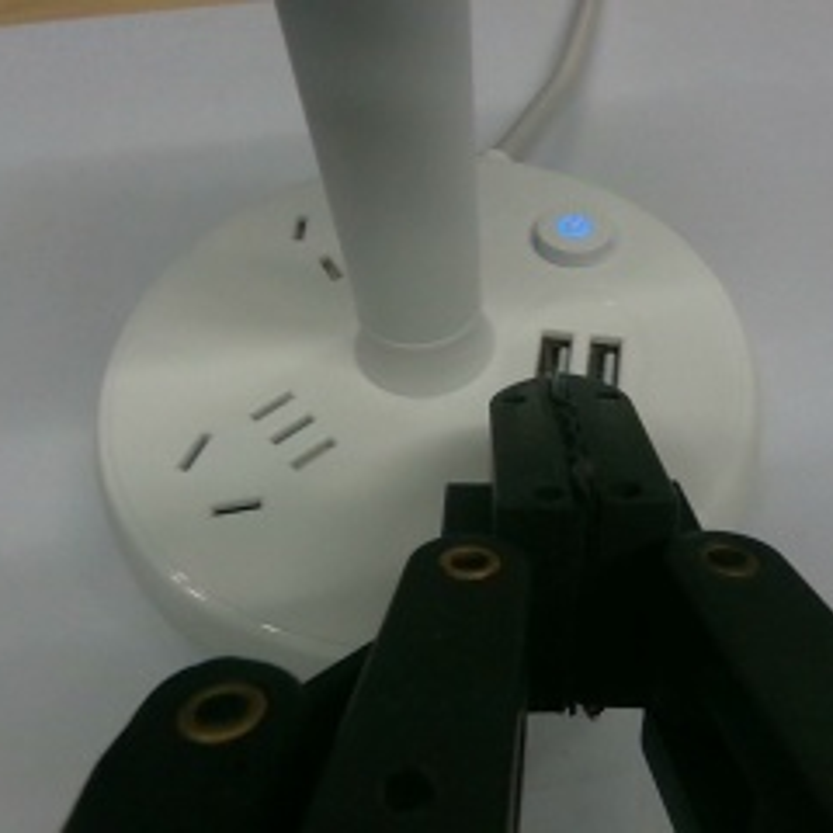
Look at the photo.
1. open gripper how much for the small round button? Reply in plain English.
About 1.5 centimeters.
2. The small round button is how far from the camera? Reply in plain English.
Roughly 14.9 centimeters.
